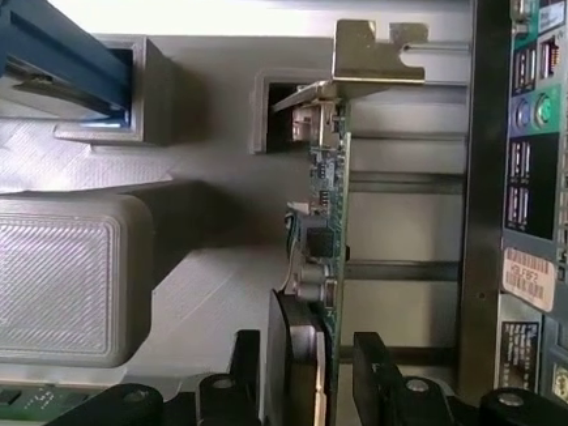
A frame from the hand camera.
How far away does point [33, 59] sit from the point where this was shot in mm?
115 millimeters.
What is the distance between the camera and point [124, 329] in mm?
86 millimeters.
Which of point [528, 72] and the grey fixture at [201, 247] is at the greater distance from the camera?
The grey fixture at [201, 247].
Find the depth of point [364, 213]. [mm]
232 millimeters.
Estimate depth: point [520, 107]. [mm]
202 millimeters.
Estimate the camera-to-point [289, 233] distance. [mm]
205 millimeters.
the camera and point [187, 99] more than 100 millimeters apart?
Yes.
